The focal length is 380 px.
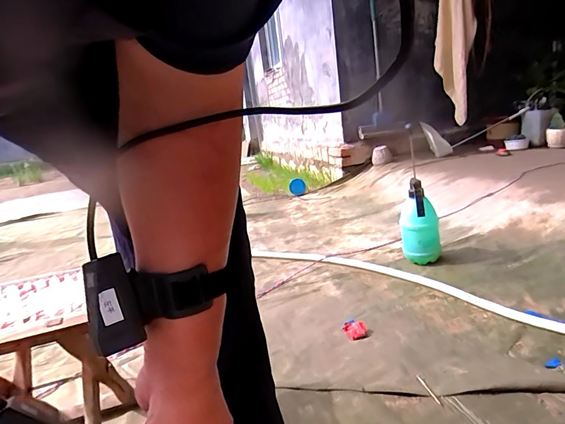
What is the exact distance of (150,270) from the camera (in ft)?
1.030

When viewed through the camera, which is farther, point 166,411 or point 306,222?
point 306,222

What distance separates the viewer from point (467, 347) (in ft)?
2.524

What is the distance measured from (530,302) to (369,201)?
1330 mm

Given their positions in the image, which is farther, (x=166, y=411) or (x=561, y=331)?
(x=561, y=331)

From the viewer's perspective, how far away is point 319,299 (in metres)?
1.134

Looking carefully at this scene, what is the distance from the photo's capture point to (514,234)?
1.235 meters

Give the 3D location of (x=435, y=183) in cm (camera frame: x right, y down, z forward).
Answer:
(82.5, -15.3, 197.3)

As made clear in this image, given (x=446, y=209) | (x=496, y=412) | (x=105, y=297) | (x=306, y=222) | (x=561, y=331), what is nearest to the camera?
(x=105, y=297)

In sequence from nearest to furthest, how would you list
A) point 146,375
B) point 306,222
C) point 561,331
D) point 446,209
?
point 146,375, point 561,331, point 446,209, point 306,222

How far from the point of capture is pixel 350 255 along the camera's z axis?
1.415 m

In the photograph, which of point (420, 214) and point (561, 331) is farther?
point (420, 214)

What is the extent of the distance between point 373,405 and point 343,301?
42.2 cm

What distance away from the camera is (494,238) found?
125.8cm

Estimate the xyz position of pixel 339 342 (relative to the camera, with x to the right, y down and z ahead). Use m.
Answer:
(0.138, 0.310, 0.890)

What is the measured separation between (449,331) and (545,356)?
195 millimetres

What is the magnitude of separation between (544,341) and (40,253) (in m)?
2.203

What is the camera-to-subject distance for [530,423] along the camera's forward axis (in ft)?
1.853

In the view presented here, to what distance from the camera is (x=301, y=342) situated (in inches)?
37.56

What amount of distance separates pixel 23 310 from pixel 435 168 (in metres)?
1.955

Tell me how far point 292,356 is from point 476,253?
0.753 meters

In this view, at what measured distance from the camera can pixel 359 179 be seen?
2614mm

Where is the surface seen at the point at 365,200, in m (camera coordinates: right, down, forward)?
(0.499, -0.066, 2.213)
